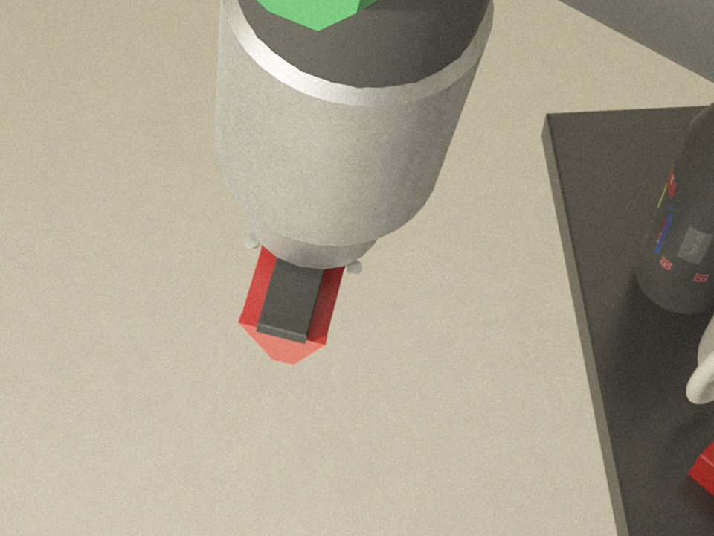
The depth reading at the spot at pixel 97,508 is 1.64m.
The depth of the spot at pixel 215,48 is 2.09m.
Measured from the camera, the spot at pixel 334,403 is 1.73m away.
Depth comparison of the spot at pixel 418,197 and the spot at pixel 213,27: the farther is the spot at pixel 213,27.
